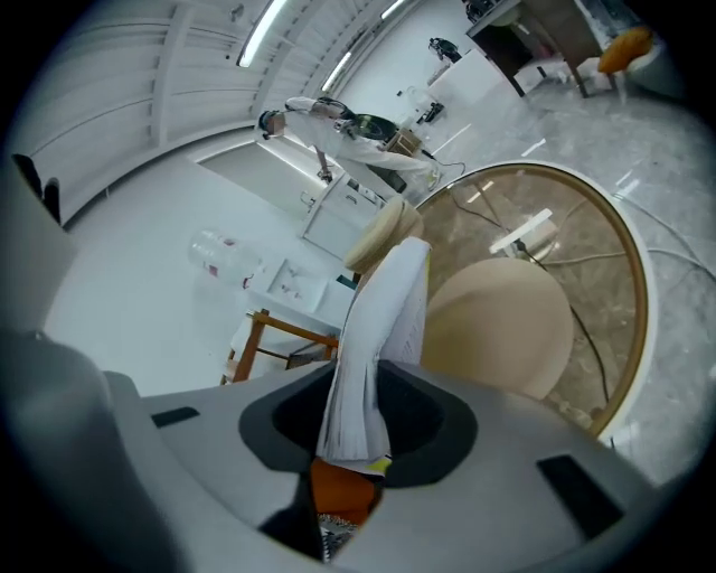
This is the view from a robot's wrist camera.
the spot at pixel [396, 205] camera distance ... 0.33 m
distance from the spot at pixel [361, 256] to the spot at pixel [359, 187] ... 1.99 m
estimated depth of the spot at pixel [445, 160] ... 1.49 m
